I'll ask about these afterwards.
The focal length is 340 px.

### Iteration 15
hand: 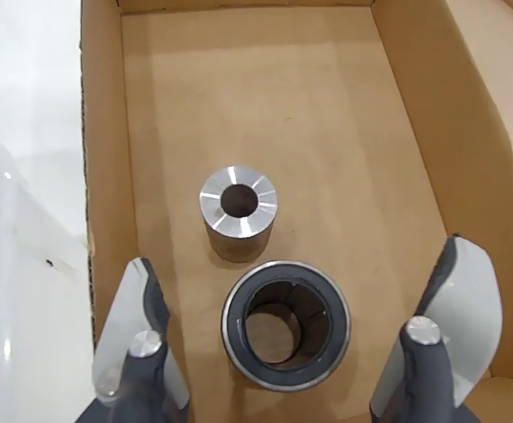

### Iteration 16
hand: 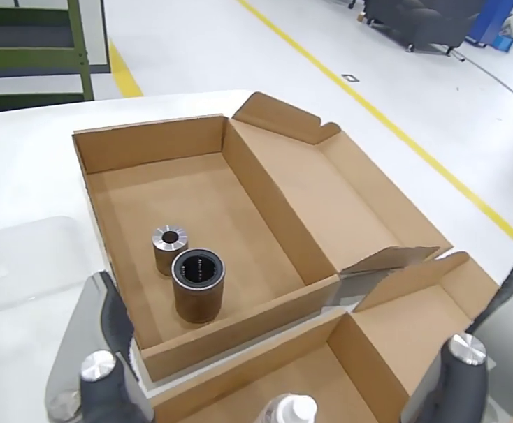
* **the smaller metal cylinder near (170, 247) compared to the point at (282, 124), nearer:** smaller metal cylinder near (170, 247)
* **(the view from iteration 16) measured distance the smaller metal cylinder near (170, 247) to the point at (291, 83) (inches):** 78
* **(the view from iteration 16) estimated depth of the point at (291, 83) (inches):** 84
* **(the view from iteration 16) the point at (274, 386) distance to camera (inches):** 13
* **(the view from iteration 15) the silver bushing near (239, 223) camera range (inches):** 6
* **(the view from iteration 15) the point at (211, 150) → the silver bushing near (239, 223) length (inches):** 3
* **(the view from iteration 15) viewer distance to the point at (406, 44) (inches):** 9
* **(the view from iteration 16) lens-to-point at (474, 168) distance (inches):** 73
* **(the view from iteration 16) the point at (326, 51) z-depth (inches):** 103
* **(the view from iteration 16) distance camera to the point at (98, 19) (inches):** 69
